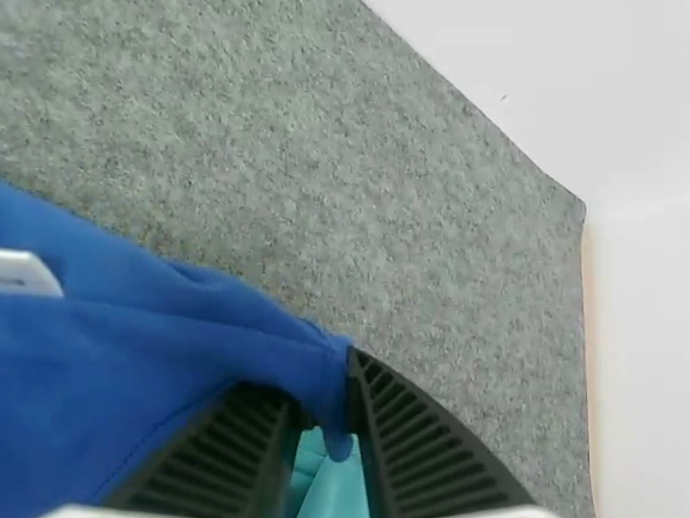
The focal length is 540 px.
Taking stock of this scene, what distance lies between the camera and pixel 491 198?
1.359 ft

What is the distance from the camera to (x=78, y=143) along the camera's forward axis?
22.6cm

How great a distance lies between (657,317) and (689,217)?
0.091 meters

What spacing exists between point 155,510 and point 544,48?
1.317ft

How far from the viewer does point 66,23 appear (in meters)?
0.236

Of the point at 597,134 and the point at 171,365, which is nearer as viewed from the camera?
the point at 171,365

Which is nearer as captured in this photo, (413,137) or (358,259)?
(358,259)

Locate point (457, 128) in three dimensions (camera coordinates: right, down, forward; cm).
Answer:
(8.6, -9.9, 40.9)

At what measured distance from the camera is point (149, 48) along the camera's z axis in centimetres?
25.8

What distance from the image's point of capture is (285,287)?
272mm

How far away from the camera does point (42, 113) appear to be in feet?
0.722

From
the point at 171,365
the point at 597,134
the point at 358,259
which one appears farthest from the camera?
the point at 597,134

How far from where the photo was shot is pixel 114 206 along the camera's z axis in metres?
0.228

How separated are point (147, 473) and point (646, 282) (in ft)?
1.550

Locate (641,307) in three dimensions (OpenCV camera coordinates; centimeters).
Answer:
(25.5, 4.2, 45.6)

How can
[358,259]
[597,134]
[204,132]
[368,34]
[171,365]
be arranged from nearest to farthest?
[171,365]
[204,132]
[358,259]
[368,34]
[597,134]

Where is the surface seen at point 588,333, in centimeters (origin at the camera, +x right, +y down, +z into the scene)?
(21.0, 6.5, 45.9)

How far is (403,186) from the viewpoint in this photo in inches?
13.81

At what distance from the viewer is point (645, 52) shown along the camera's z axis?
0.375 meters

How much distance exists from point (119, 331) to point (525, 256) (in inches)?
14.02

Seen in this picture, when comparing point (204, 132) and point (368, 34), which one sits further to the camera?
point (368, 34)

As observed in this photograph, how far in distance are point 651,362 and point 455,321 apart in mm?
201

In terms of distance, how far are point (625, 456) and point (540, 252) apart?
0.173m
